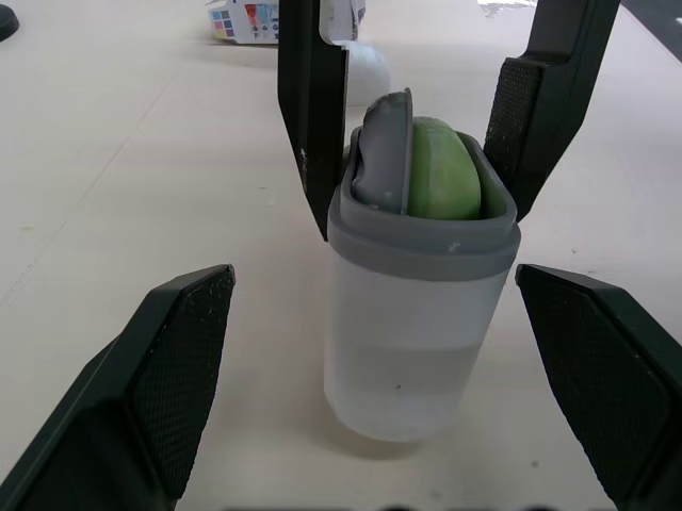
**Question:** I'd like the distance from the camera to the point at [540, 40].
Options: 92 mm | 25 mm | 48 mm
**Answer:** 92 mm

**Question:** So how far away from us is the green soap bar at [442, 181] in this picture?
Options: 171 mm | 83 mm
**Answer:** 83 mm

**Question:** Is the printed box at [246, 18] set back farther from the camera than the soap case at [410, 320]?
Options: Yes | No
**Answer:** Yes

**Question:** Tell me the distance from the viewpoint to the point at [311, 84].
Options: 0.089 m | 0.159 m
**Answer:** 0.089 m

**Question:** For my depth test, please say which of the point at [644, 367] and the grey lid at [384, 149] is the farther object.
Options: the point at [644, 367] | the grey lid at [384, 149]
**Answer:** the grey lid at [384, 149]

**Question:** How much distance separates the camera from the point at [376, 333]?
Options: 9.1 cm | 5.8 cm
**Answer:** 9.1 cm

